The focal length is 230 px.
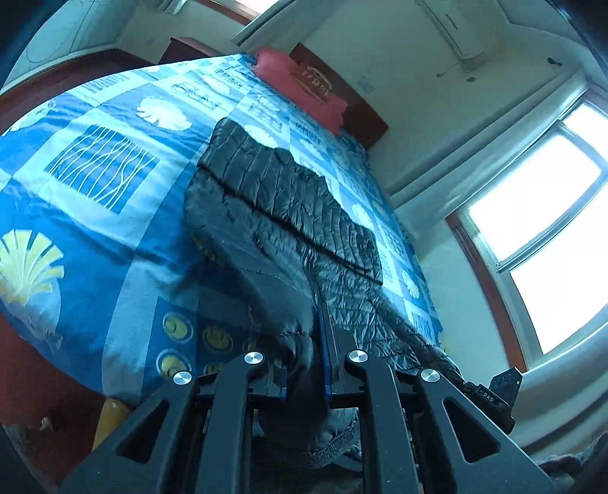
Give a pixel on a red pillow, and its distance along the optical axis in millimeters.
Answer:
[300, 89], 1294 millimeters

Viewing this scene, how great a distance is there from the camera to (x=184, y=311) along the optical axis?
0.24m

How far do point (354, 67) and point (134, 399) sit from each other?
2.27 meters

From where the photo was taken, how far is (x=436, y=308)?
0.98 metres

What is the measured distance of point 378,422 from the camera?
48mm

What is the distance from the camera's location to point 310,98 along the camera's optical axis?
1.34 meters

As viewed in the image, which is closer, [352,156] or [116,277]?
[116,277]

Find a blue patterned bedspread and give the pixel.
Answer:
(95, 197)

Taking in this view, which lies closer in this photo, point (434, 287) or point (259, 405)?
point (259, 405)

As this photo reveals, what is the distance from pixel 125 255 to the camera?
0.711 feet

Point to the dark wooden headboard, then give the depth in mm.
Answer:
[357,113], 1745 mm

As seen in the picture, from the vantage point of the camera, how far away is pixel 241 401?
2.23 inches

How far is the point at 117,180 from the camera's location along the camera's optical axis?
9.52 inches

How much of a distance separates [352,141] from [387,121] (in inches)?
19.39

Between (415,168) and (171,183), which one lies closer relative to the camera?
(171,183)

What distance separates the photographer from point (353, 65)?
4.798 ft

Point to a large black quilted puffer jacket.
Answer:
(289,212)

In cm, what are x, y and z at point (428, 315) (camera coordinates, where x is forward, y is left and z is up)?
(89.0, -52.4, -26.0)

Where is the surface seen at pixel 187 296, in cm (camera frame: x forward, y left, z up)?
(25.4, 14.7, -5.0)

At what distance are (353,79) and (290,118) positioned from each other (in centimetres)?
109.1

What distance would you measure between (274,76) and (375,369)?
1.68 metres

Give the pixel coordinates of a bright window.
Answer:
(547, 235)
